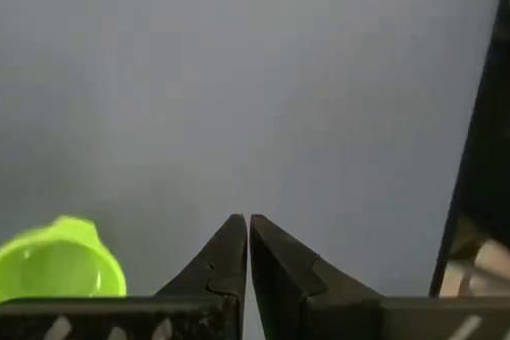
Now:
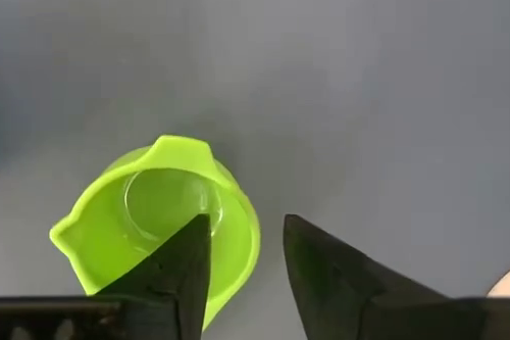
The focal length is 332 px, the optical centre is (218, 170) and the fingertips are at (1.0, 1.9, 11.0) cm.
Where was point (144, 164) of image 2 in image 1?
[49, 235]
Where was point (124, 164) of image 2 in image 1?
[33, 235]
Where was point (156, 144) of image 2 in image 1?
[56, 223]
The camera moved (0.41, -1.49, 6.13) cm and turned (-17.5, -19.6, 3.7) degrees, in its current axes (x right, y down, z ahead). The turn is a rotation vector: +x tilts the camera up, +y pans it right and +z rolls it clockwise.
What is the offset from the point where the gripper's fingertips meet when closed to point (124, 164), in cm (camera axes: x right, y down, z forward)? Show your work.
Match in image 1: (33, 235)
Lens distortion: small
Corrected for the turn = (33, 235) rotated by (17.5, 19.6, -3.7) degrees = (165, 137)
Parallax in x = 165 - 124 = 41 px
Pixels from centre = 165 - 218 = -53 px
Depth = (focal length * move right - pixels from centre * move ahead) / parallax = (332 * 0.41 - (-53) * 6.13) / 41 = (136.12 - (-324.89)) / 41 = 461.01 / 41 = 11.2 cm
Right of the camera = (x - centre x) * depth / focal length = (124 - 218) * 11.2 / 332 = -3.2 cm
Down from the camera = (y - centre y) * depth / focal length = (164 - 170) * 11.2 / 332 = -0.2 cm
Offset = (right, down, depth) - fingertips = (-3.2, -0.2, 11.2) - (1.0, 1.9, 11.0) = (-4.2, -2.1, 0.2) cm
Would the fingertips close on that exact spot? no
